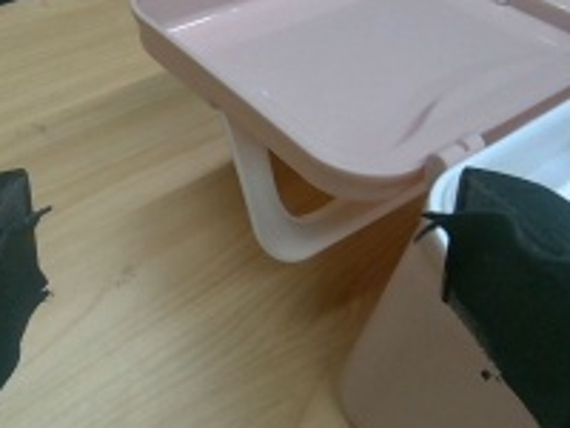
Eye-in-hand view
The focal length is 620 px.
viewer distance to the flipped-back lid near x=397, y=44:
31.4 cm
distance from camera to the surface at x=346, y=292:
32.4 cm
lens-to-surface at x=141, y=195 distance:
33.8 cm
the flipped-back lid near x=397, y=44 → the surface at x=141, y=195 length:
15.4 cm
distance camera to the surface at x=135, y=303:
29.5 cm
straight-line distance the surface at x=303, y=340 to the surface at x=135, y=303:
8.3 cm
sensor-to-surface at x=252, y=112 distance:
22.6 cm
viewer distance to the surface at x=562, y=232:
8.9 cm
